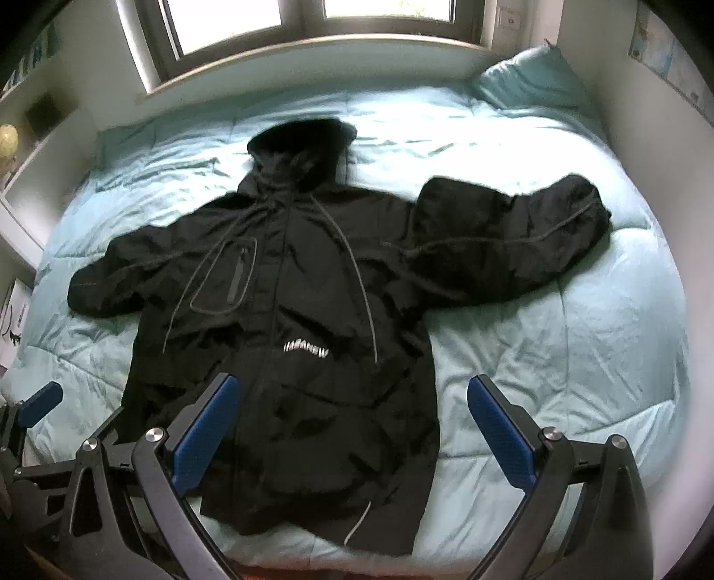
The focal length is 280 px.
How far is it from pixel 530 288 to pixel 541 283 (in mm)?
23

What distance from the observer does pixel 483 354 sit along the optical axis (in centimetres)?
37.9

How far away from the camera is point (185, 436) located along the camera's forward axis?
0.233 ft

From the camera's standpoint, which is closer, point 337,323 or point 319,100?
point 337,323

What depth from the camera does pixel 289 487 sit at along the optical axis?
24.0 cm

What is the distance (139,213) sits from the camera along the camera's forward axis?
570mm

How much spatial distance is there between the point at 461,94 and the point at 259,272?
790mm

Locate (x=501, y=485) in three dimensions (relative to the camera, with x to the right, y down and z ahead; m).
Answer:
(0.203, 0.263, 0.279)

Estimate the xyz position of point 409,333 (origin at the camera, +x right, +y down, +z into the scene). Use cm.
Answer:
(7.4, 5.0, 37.6)

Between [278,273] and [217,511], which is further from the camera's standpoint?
[278,273]

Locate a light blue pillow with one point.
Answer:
[531, 78]

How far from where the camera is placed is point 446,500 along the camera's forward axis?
0.275 metres

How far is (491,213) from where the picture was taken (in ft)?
1.354

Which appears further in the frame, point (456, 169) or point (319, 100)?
point (319, 100)

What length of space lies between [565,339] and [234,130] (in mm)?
997

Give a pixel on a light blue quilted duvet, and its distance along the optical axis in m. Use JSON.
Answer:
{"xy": [558, 357], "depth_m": 0.340}

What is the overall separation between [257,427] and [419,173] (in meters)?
0.563

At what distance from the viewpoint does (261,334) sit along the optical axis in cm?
39.9

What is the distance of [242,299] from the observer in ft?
1.405
